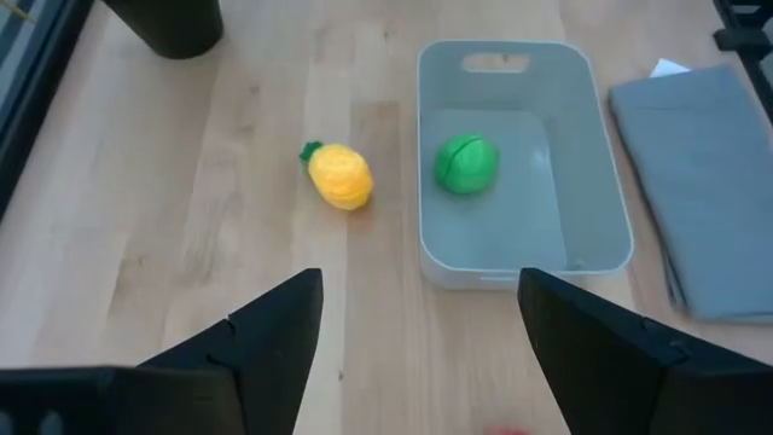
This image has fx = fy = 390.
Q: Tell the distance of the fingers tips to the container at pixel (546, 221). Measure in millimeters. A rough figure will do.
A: ~264 millimeters
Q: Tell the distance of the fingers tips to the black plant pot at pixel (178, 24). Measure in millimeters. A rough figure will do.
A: ~388 millimeters
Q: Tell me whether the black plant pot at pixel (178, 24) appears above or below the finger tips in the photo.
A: above
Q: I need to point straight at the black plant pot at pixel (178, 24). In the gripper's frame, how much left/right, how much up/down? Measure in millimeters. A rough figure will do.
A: 211 millimeters to the left, 105 millimeters up
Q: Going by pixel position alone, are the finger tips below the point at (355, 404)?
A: no
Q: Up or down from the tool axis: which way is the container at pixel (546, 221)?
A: down
